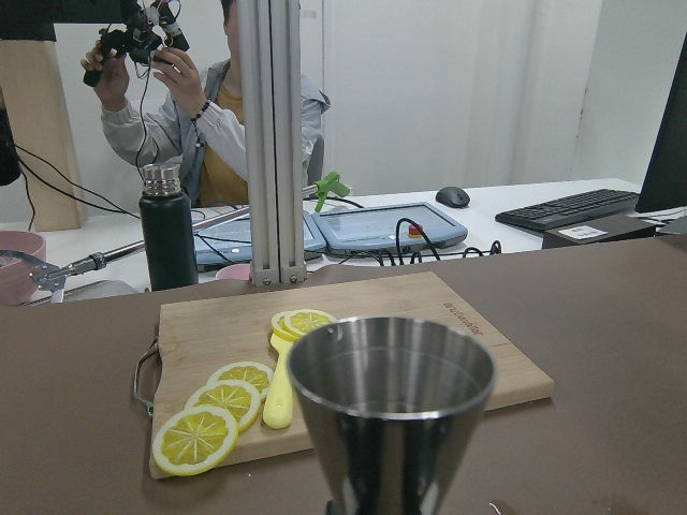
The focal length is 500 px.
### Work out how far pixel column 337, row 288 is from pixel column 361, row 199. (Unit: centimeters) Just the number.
75.0

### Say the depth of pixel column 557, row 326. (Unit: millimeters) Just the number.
547

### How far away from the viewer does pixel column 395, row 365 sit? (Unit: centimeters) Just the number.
13.3

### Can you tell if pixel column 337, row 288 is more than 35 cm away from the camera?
Yes

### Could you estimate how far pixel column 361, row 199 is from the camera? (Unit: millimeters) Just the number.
1312

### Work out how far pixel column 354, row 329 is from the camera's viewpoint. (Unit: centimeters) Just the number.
13.2

